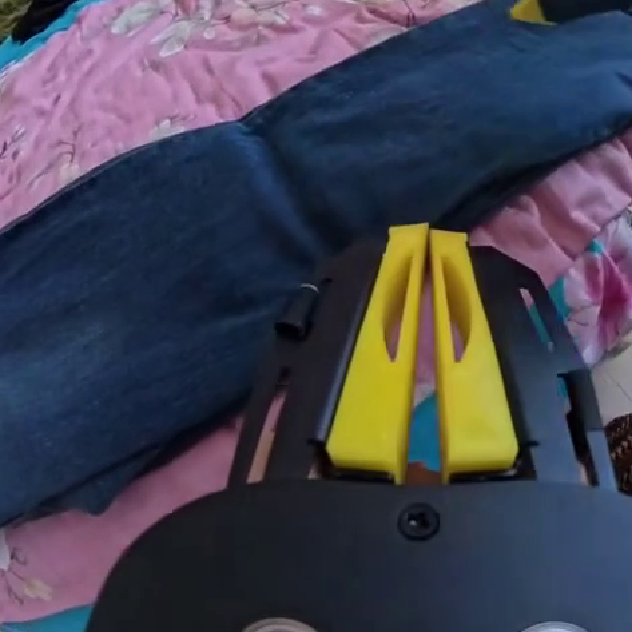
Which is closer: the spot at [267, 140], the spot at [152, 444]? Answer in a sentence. Of the spot at [152, 444] and the spot at [267, 140], the one nearer the lens is the spot at [152, 444].
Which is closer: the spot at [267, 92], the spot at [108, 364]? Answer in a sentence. Of the spot at [108, 364] and the spot at [267, 92], the one nearer the lens is the spot at [108, 364].
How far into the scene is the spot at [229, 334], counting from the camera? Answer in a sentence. The spot at [229, 334] sits 27.5 cm from the camera.
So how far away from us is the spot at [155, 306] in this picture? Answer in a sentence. The distance between the camera and the spot at [155, 306] comes out to 29.3 cm.
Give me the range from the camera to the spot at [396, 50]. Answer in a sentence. The depth of the spot at [396, 50] is 30.7 cm.
